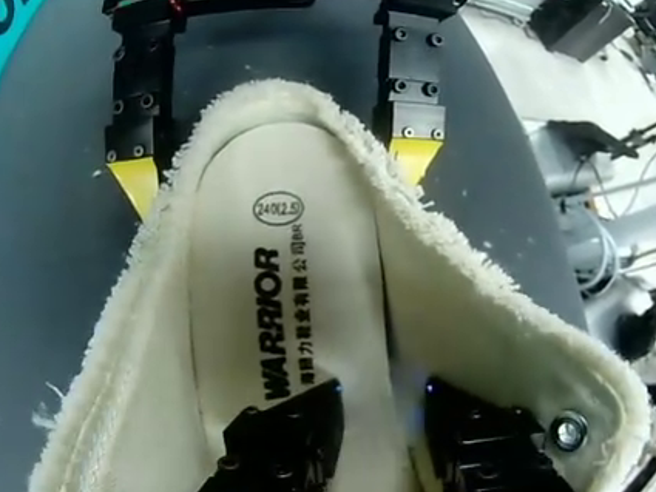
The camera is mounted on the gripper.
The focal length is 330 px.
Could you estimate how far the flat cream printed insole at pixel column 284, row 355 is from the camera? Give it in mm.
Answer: 101 mm or so.
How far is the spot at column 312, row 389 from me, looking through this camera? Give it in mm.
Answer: 97 mm or so.
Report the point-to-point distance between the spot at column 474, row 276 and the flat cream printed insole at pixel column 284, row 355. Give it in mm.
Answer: That's roughly 63 mm.
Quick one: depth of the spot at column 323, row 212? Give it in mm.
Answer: About 109 mm from the camera.
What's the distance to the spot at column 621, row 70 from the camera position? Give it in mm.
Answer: Depth: 1800 mm.
